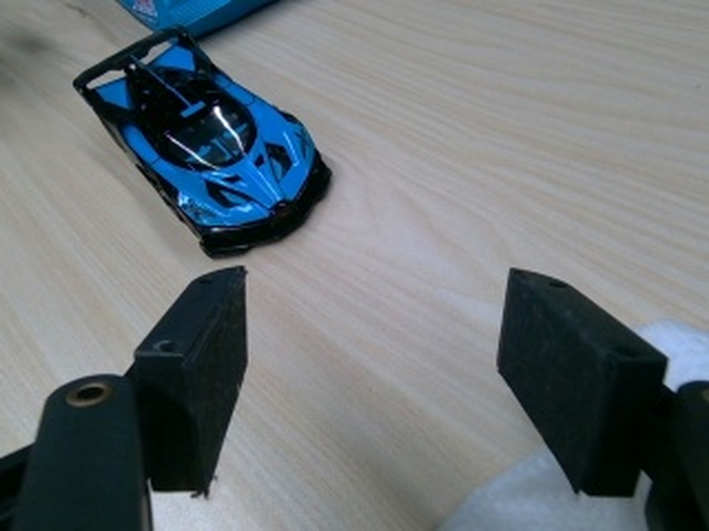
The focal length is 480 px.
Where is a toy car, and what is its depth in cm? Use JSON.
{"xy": [224, 153], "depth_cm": 21.2}
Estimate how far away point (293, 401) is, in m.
0.163
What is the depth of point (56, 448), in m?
0.056
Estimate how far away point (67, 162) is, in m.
0.266
